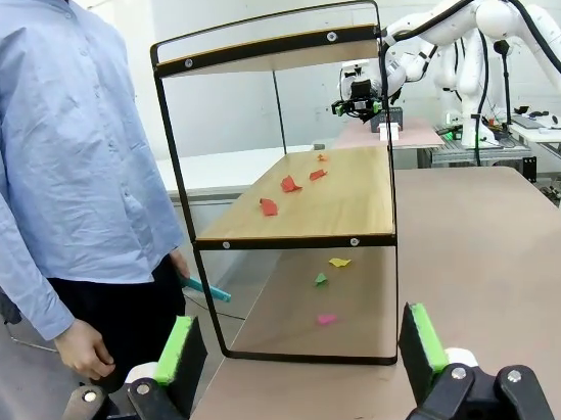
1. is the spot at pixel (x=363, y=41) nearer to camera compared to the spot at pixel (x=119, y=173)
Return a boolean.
True
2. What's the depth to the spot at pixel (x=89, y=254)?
Roughly 554 millimeters.
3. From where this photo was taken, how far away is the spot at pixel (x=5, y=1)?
Roughly 429 millimeters.
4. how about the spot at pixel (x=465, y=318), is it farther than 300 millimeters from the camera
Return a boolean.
True
